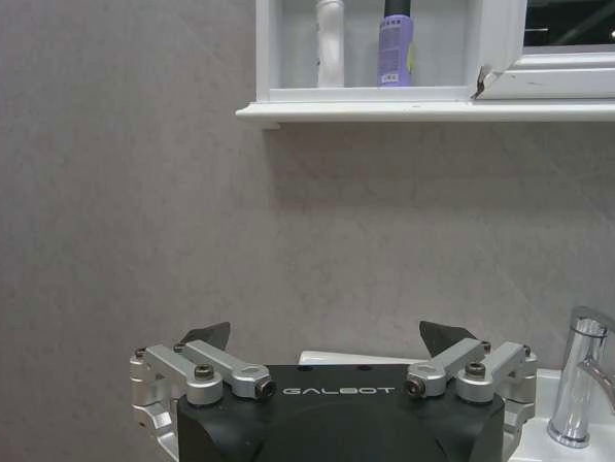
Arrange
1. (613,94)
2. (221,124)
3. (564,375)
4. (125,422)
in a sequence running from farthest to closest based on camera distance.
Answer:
1. (125,422)
2. (221,124)
3. (564,375)
4. (613,94)

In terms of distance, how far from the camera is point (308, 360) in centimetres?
66.1

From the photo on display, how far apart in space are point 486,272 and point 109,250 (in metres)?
0.64

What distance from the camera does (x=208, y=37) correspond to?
63.7 centimetres

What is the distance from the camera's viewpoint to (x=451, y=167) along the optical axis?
1.978 feet

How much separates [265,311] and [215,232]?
158 mm

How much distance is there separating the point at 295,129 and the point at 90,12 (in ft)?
1.30

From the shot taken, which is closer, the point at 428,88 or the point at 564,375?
the point at 428,88

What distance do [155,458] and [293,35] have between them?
0.80 m

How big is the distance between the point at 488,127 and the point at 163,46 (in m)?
0.52

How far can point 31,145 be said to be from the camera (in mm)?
712

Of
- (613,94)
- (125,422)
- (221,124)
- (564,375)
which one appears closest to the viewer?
(613,94)

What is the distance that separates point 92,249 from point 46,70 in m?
0.32

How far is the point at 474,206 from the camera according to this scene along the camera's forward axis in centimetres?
60.6

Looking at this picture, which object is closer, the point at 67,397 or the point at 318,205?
the point at 318,205

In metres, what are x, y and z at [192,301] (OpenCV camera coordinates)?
(-0.202, 0.124, 0.703)

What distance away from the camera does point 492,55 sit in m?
0.47

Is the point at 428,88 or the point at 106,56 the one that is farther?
the point at 106,56

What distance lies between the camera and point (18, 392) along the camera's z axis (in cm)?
79.5

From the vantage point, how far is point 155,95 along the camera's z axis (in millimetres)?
663

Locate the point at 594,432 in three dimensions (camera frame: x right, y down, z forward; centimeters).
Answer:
(41.2, 28.9, 57.1)

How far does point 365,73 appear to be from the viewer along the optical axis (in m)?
0.61

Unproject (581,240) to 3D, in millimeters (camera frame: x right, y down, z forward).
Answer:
(402, 14, 589)
